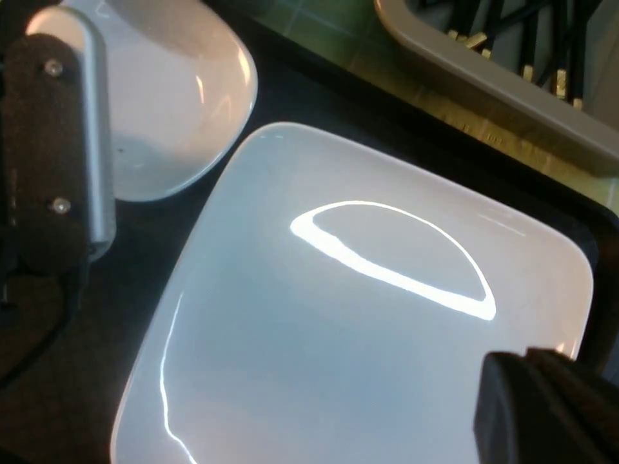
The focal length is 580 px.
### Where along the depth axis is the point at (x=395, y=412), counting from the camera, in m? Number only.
0.351

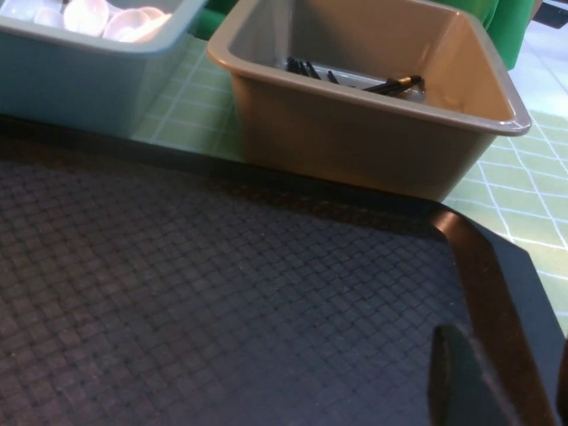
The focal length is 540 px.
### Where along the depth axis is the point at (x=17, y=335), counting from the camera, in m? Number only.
0.265

